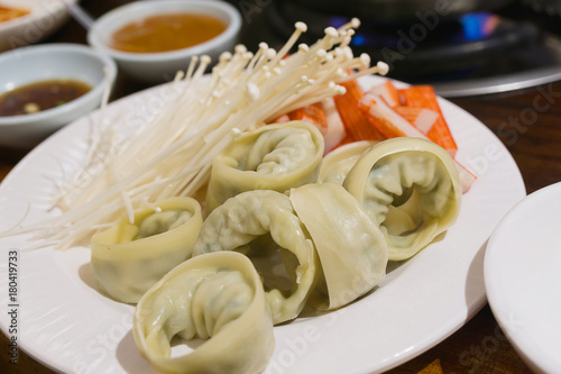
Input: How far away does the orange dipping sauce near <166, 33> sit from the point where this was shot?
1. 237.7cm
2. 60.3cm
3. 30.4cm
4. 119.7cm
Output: 2
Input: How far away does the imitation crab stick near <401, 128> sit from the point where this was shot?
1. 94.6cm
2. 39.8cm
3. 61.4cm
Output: 2
